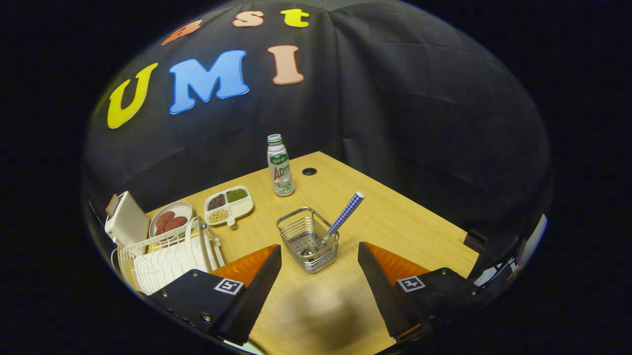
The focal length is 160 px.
[request] Check whether the spoon at (345, 215) lies at a greater depth than the table at (405, 226).
(a) Yes (b) No
[reply] (b)
[request] Under 300 mm from the camera, point (226, 120)?
(a) Yes (b) No
[reply] (b)
[request] From where this photo was taken, how far away is point (366, 183)?
(a) 518 mm (b) 950 mm
[reply] (a)
[request] Report the point-to-point distance between the table at (405, 226) and the spoon at (345, 215).
(a) 226 mm (b) 137 mm (c) 374 mm (d) 83 mm
[reply] (a)
[request] How far into the scene is point (379, 68), counting from the camera?
(a) 762 mm (b) 524 mm (c) 360 mm
[reply] (b)
[request] depth of point (226, 184)
(a) 1985 mm (b) 296 mm (c) 1053 mm (d) 559 mm
[reply] (d)
[request] closest to cam between point (253, 73) and point (278, 181)?
(a) point (278, 181) (b) point (253, 73)
[reply] (a)
[request] In this picture, how far from the camera is point (444, 121)?
(a) 214 mm (b) 447 mm
[reply] (b)
